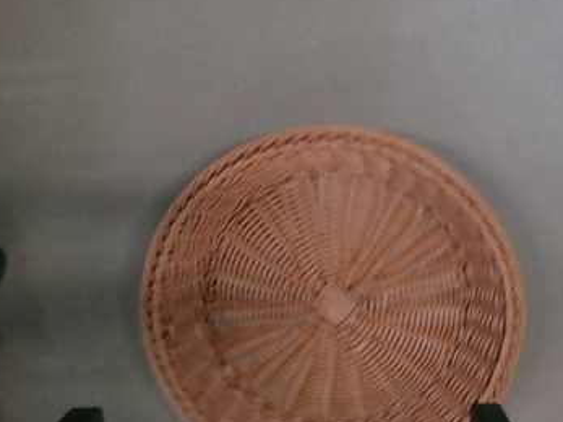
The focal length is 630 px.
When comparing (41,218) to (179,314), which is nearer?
(179,314)

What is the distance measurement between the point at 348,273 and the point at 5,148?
30.2cm

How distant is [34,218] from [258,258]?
19.5cm

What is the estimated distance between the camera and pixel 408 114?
0.496m

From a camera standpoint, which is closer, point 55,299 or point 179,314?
point 179,314

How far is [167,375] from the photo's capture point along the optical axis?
20.08 inches

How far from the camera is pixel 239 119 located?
0.518 m

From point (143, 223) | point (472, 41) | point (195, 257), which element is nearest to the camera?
point (472, 41)

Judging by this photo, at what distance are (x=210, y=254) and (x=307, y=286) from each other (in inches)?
3.27

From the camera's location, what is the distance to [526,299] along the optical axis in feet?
1.673

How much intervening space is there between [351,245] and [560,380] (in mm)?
220

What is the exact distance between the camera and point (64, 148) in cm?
54.6

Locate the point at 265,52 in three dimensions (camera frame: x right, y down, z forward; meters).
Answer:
(-0.012, -0.126, 0.505)

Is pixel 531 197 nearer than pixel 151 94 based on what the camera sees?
Yes

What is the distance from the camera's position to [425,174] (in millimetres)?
454

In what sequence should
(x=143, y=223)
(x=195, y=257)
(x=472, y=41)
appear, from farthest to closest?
(x=143, y=223)
(x=195, y=257)
(x=472, y=41)

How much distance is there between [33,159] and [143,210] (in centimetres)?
9.9

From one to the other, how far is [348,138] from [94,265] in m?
0.252

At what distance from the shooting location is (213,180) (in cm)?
47.7

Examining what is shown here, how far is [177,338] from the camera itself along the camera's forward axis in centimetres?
51.7

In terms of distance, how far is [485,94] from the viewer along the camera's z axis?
483 mm

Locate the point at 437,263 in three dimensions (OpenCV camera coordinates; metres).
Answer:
(0.127, 0.043, 0.499)

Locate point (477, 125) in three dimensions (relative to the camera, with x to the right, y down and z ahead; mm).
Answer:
(158, -68, 489)
